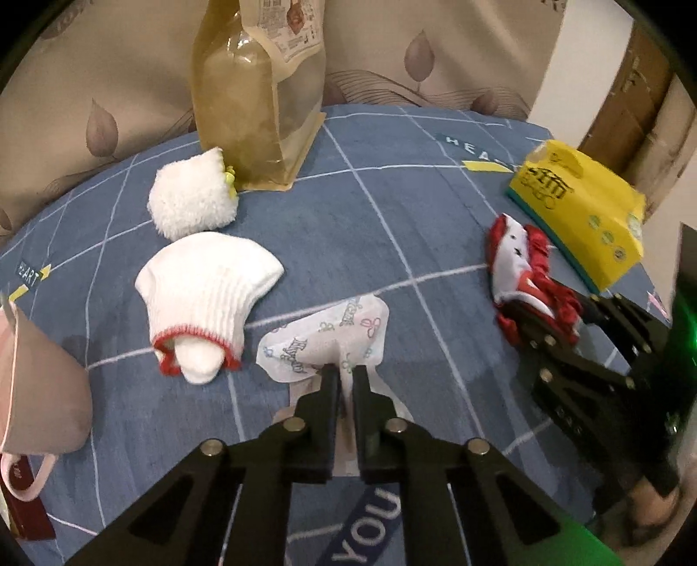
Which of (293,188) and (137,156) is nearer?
(293,188)

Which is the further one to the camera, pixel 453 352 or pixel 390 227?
pixel 390 227

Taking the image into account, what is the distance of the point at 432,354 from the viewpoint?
0.491 ft

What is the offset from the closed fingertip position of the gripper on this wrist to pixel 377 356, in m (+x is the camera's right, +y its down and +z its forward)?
(0.017, -0.006, 0.004)

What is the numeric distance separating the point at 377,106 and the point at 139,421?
1.419 ft

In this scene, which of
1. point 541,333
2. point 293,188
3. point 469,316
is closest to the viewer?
point 541,333

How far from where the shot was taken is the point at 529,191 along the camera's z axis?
0.209m

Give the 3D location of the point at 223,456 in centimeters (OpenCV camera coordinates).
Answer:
(-3.4, 4.5, 6.1)

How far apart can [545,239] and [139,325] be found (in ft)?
1.013

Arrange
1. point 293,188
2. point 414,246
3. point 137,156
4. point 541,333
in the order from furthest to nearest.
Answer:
point 137,156 > point 293,188 > point 414,246 > point 541,333

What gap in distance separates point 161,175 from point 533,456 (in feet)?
1.044

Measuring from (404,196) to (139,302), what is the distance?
0.226m

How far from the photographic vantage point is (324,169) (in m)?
0.223

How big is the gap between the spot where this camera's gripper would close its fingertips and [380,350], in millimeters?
22

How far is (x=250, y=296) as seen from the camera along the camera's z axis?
0.146 m

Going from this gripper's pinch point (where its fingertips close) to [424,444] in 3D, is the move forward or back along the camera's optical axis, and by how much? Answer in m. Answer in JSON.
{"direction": "back", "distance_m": 0.063}

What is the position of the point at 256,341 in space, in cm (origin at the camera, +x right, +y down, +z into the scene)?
(-5.0, 2.4, 14.7)

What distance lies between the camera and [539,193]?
0.200 m

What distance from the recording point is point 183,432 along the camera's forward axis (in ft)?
0.383

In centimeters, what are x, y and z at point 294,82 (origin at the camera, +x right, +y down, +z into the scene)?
(-3.8, -16.5, 15.0)

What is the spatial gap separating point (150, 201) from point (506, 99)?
54.9cm

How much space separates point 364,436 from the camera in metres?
0.075

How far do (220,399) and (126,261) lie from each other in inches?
5.72

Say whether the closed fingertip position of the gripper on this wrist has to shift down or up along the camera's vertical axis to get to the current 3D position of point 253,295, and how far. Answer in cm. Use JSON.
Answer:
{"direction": "up", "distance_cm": 3.7}

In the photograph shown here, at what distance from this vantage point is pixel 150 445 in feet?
0.356

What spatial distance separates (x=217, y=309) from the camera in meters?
0.123

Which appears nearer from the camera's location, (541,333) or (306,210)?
(541,333)
